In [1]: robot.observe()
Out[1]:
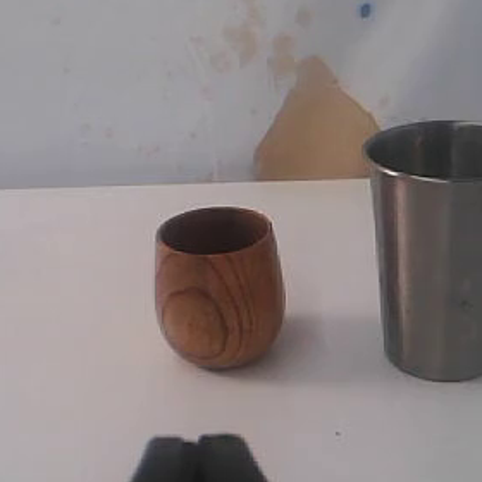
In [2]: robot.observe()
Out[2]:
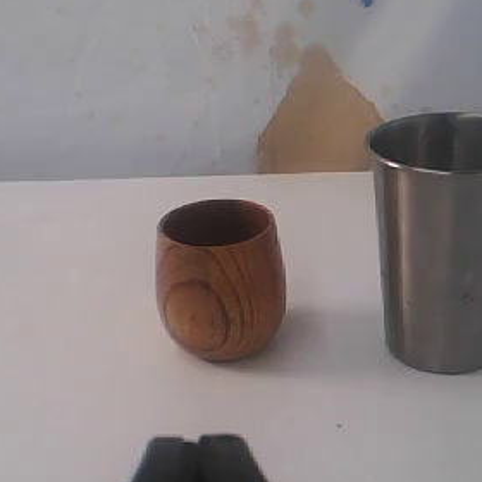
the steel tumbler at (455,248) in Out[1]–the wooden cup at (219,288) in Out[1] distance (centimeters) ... 11.9
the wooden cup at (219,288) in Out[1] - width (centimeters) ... 7.0
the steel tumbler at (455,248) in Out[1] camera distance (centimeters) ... 40.7
